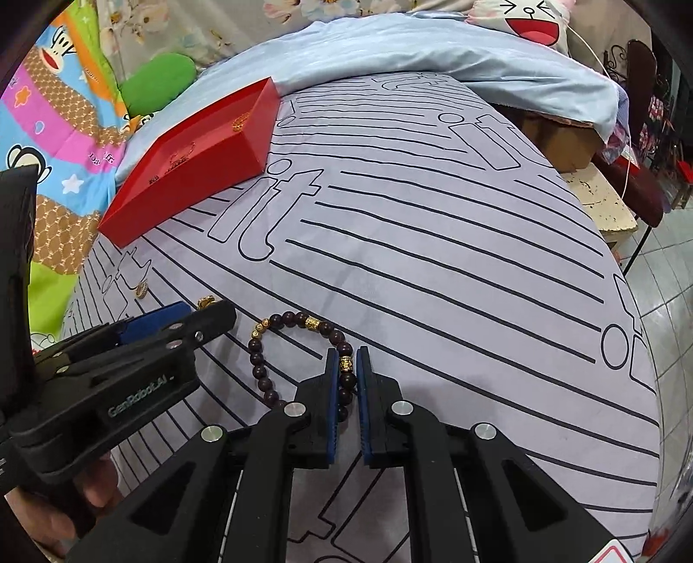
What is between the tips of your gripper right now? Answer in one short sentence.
A bracelet of dark and gold-coloured beads is between my gripper's tips.
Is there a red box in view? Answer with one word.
Yes
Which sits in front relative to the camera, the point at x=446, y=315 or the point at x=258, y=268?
the point at x=446, y=315
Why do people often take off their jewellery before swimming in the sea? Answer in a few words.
To avoid losing or damaging it
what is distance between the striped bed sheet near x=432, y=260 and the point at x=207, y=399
about 15.8 cm
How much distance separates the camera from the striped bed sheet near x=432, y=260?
about 14.5 cm
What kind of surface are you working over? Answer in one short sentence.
I am working over a surface covered with a light grey cloth with black lines.
